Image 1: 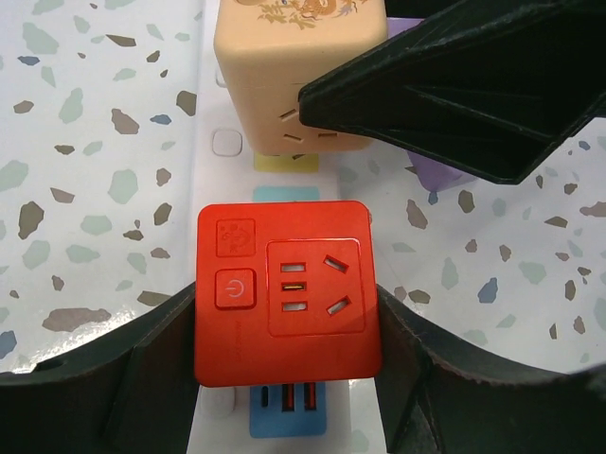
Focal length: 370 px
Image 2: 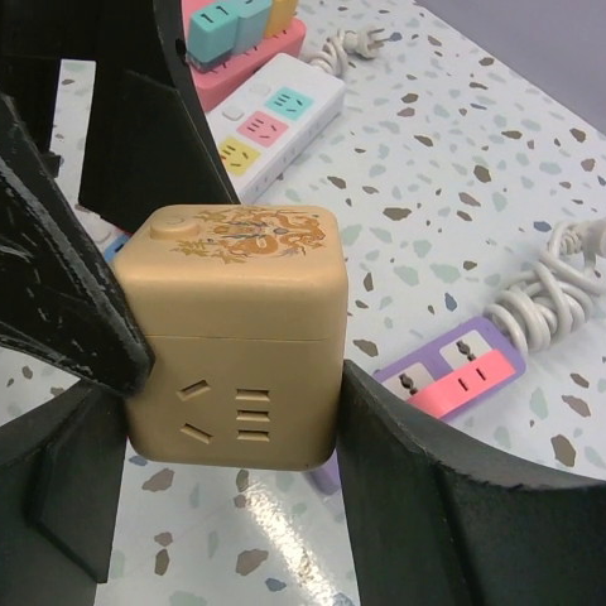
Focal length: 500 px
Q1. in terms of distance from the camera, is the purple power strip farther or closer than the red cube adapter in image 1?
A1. farther

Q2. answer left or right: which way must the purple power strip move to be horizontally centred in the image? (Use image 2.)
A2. left

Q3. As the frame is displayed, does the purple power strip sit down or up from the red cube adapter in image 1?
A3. up

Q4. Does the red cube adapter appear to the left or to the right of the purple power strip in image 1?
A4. left

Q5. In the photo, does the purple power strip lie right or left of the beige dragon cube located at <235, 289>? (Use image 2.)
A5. right

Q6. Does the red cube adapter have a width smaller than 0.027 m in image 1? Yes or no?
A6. No.

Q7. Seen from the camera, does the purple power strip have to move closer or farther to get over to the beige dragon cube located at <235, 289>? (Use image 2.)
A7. closer

